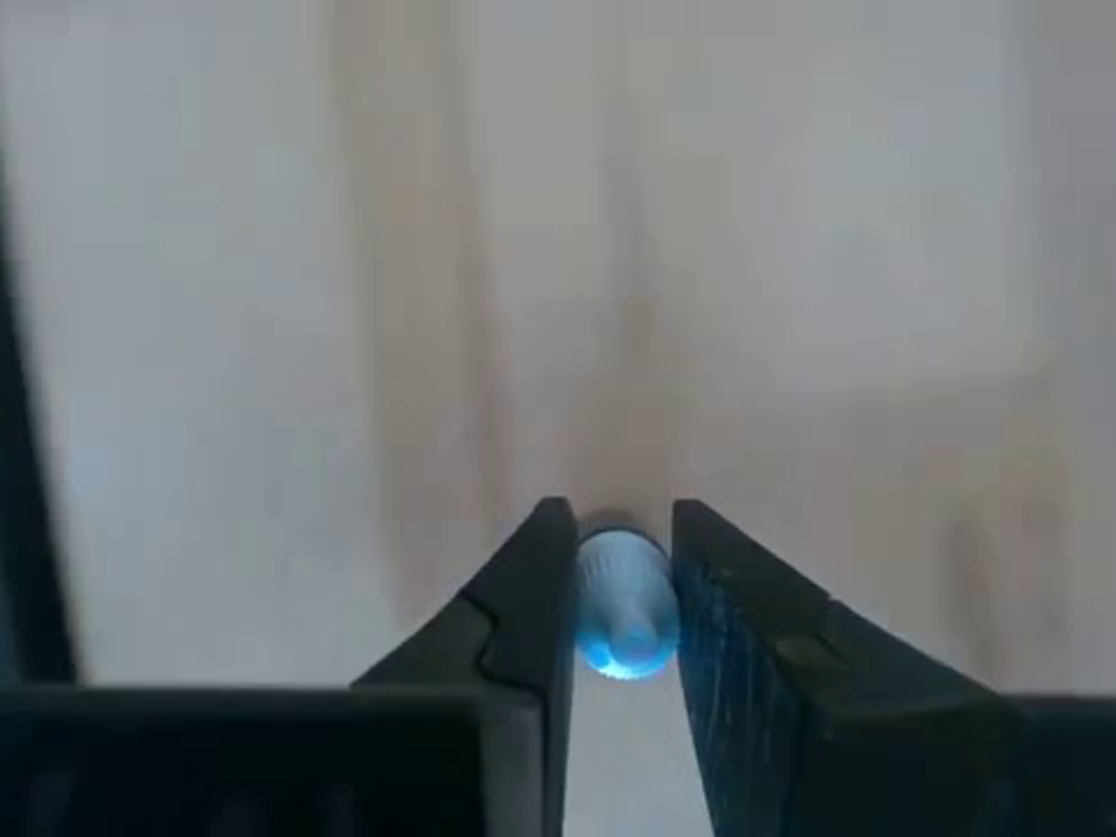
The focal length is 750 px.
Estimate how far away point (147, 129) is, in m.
0.138
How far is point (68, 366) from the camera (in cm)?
14.4
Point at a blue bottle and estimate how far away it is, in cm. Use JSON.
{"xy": [619, 607], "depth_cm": 9.3}
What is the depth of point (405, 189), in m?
0.135
